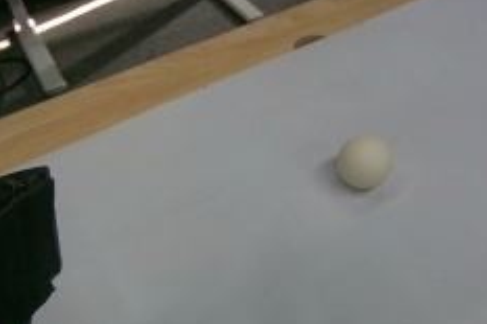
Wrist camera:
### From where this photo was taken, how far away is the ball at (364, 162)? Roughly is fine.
The ball at (364, 162) sits about 33 cm away.

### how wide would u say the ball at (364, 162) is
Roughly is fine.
That'd be about 4 cm.

